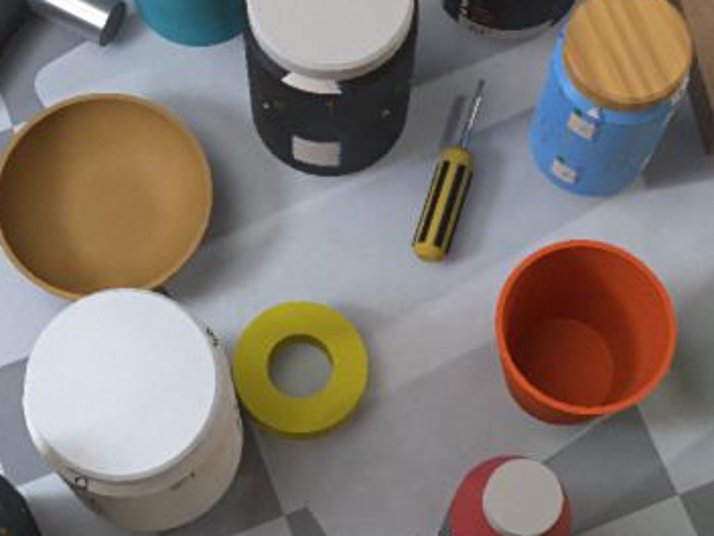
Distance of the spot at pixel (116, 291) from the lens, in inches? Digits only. 27.4
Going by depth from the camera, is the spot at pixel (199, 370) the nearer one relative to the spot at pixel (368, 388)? yes
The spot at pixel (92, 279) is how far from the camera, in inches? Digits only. 32.2
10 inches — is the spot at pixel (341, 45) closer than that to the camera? no
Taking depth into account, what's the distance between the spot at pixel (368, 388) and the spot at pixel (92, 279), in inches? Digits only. 5.8
